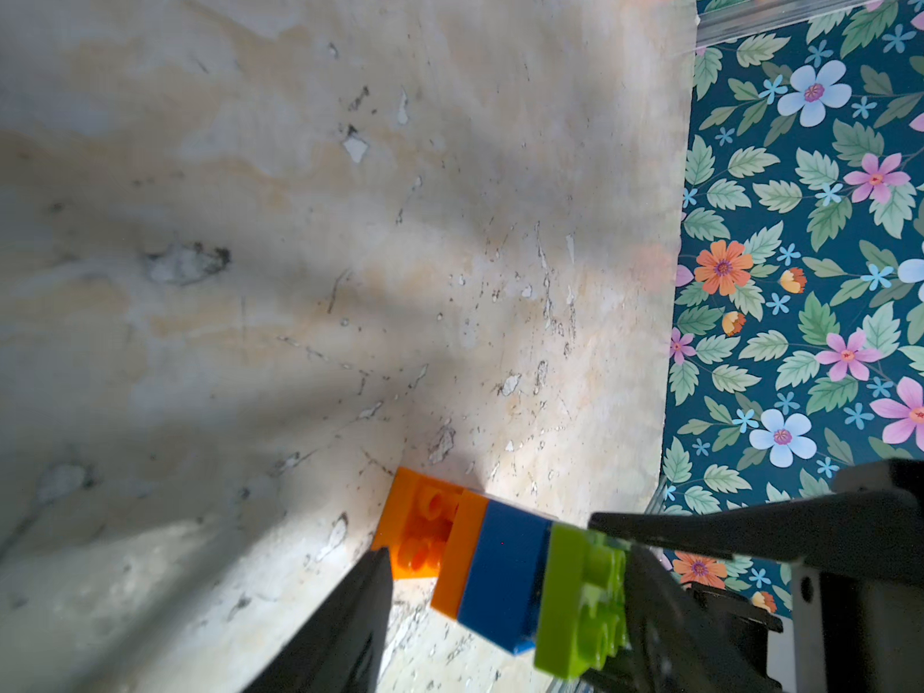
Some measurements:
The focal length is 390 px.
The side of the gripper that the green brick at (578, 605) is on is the right.
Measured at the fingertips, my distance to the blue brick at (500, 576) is 0.4in.
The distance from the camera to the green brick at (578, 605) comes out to 3.7in.
